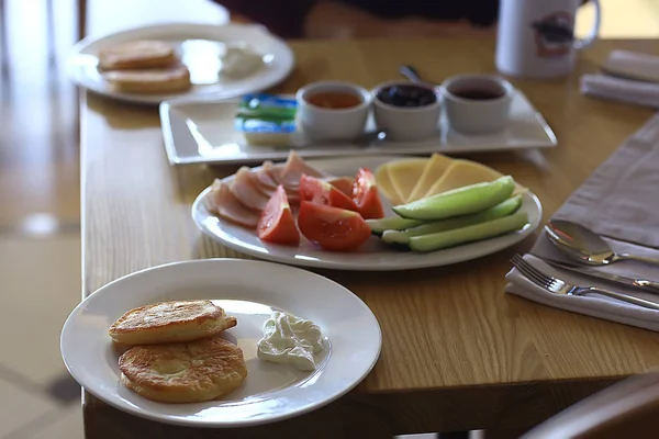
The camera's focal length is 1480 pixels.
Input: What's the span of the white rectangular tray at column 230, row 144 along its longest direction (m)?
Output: close to 0.350 meters
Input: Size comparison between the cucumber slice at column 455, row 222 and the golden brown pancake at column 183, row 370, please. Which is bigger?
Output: The cucumber slice, by longest dimension.
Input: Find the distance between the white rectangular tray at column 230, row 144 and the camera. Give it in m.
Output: The camera is 1.311 meters from the white rectangular tray at column 230, row 144.
